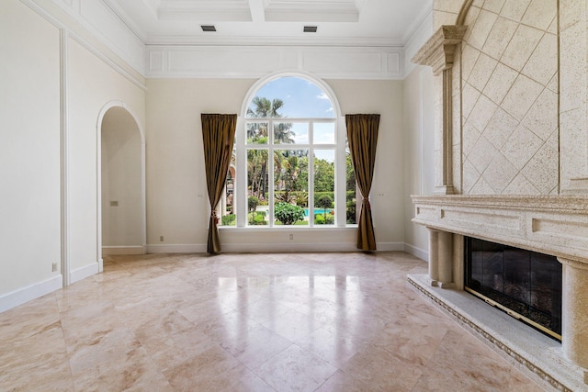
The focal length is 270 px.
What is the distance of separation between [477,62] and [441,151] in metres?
1.03

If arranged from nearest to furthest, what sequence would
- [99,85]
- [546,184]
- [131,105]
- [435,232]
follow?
[546,184]
[435,232]
[99,85]
[131,105]

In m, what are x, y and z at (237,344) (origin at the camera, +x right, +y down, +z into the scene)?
(-0.47, 1.25, 2.25)

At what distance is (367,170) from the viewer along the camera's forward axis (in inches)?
222

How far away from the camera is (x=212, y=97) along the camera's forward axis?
18.9ft

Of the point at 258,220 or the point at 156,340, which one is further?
the point at 258,220

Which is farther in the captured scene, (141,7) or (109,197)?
(109,197)

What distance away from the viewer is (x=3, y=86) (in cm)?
290

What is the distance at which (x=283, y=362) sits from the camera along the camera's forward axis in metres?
2.02

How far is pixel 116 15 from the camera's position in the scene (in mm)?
4746

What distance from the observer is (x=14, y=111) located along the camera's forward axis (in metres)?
3.01

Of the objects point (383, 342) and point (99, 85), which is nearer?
point (383, 342)

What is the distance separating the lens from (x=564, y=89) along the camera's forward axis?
80.3 inches

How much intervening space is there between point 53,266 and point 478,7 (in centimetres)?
600

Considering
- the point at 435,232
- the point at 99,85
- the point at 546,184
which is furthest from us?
the point at 99,85

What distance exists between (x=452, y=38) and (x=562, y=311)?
2974mm

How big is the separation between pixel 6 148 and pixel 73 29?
80.4 inches

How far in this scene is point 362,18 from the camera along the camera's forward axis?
4.98 meters

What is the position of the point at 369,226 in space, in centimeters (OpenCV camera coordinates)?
(158, 63, 561)

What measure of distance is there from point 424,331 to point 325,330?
89cm

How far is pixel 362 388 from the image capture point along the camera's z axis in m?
1.74

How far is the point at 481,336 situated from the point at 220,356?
218 cm

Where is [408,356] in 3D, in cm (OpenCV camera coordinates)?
(89, 125, 208)
